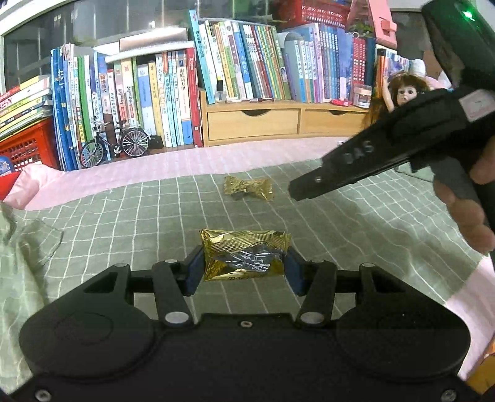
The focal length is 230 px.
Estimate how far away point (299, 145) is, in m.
0.512
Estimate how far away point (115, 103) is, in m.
0.427
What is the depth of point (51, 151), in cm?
37.4
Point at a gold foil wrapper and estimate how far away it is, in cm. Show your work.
Location: (260, 187)
Edge pixels: (224, 185), (272, 190)
Span in pixels = sqrt((272 - 224)^2 + (190 - 185)^2) = 48 px
Physical span ≈ 7.1 cm
Depth = focal length * physical span / span in pixels = 230 * 7.1 / 48 = 34.0 cm
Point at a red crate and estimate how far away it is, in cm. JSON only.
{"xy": [296, 13], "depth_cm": 47.0}
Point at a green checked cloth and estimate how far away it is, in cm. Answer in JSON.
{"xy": [387, 219], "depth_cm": 27.7}
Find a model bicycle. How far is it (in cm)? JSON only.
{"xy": [135, 140], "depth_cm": 47.0}
